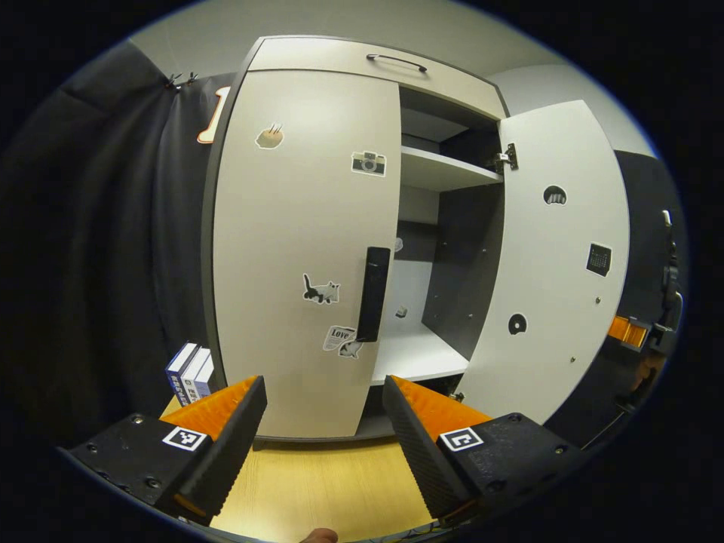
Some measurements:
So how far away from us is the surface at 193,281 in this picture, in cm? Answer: 65.7 centimetres.
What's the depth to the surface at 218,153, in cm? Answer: 24.4 centimetres.
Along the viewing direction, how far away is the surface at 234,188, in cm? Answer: 26.3 centimetres.
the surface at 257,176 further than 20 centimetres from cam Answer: Yes.
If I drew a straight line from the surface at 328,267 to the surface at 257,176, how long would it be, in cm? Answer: 16.6 centimetres.
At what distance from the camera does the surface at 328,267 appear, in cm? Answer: 31.5 centimetres.
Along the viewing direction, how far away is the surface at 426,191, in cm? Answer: 62.4 centimetres.
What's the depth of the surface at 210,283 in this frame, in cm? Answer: 28.0 centimetres.
